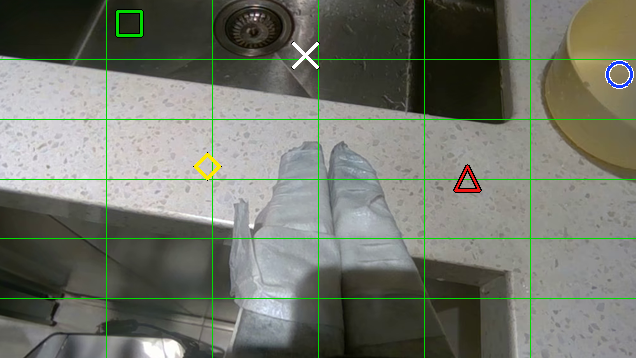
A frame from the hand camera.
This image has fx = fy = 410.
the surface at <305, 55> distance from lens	54.7 cm
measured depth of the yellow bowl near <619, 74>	28.5 cm
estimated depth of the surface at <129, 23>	55.6 cm
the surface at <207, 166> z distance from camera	24.0 cm
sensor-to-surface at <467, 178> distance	24.3 cm
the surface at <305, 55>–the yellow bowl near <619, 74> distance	35.3 cm
